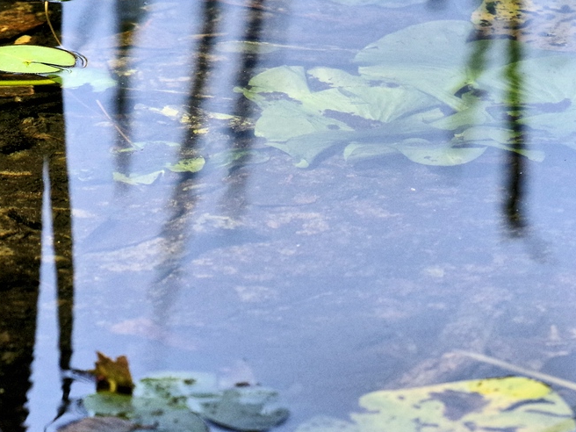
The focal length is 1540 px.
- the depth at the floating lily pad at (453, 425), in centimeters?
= 86
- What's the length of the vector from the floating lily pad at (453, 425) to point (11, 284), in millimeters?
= 297
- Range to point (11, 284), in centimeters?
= 98
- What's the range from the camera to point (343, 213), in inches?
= 43
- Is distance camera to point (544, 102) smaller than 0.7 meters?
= no
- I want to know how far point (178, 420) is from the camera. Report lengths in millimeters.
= 858
